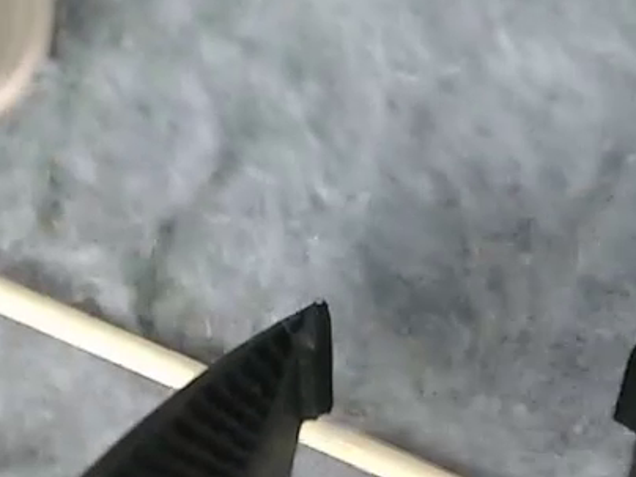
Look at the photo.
Need the closer of pixel x=377, y=249 and pixel x=252, y=466 to the camera.
=> Pixel x=252, y=466.
From this vantage point, how far off is pixel x=128, y=307? Roughly is fine.
=> 14 cm.
How far is pixel x=504, y=414 from pixel x=128, y=307? Roughly is fine.
=> 7 cm.
